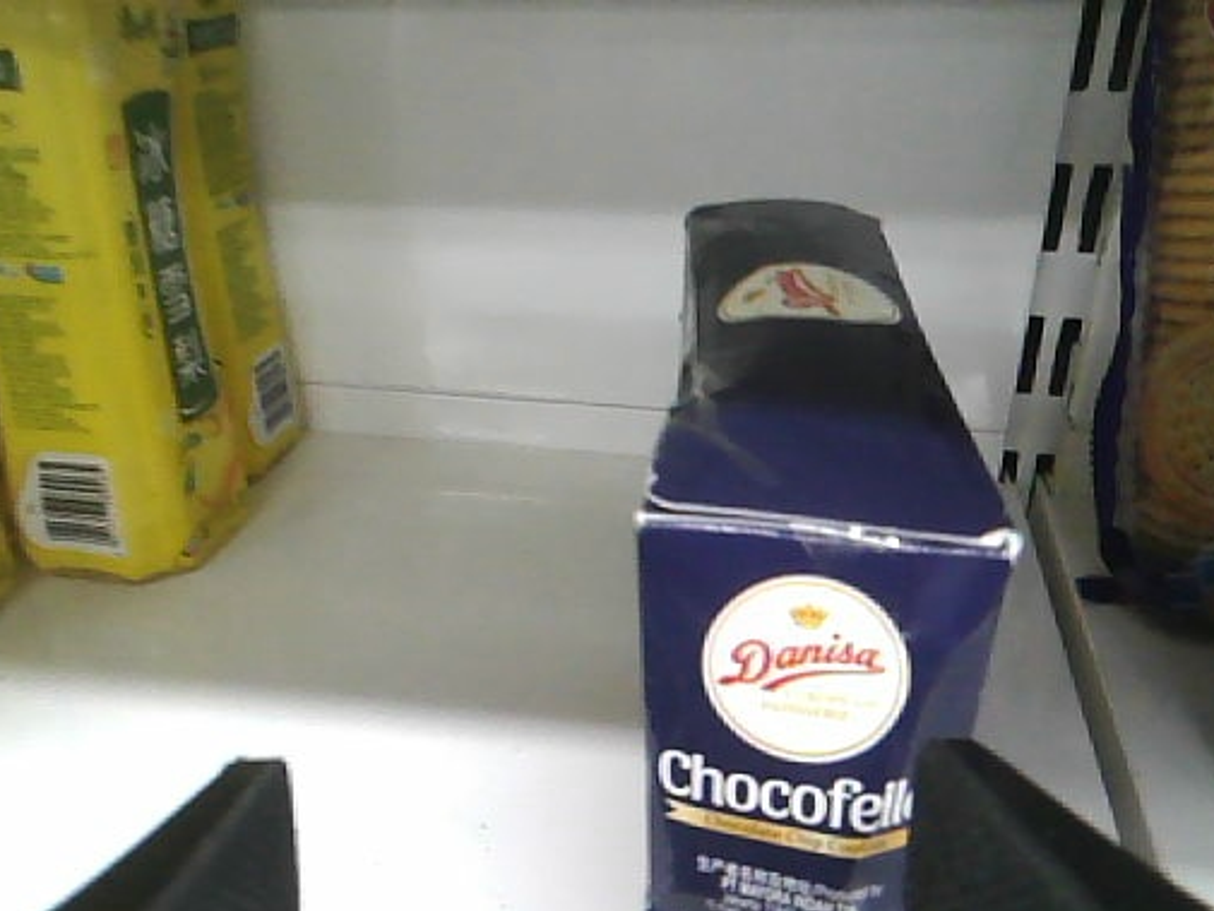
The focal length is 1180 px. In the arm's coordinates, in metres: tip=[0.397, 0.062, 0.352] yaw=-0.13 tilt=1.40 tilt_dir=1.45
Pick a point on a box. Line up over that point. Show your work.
Box: at (825, 539)
Spot straight below the gripper: below the image
Gap right in the image ≈ 0.025 m
Gap up in the image ≈ 0.025 m
Image right, in the arm's axes = (cos(yaw), sin(yaw)) = (cos(-0.13), sin(-0.13)) = (0.992, -0.130)
Image up, in the arm's axes = (-sin(yaw), cos(yaw)) = (0.130, 0.992)
Move = gap right × image right + gap up × image up = 0.025 × (0.992, -0.130) + 0.025 × (0.130, 0.992) = (0.028, 0.022) m
Target = tip + move = (0.397, 0.062) + (0.028, 0.022) = (0.425, 0.084) m
Length of the move = √(0.028² + 0.022²) = 0.036 m
Lined up before the move (within 0.02 m)? 0.036 ≥ 0.02, so no
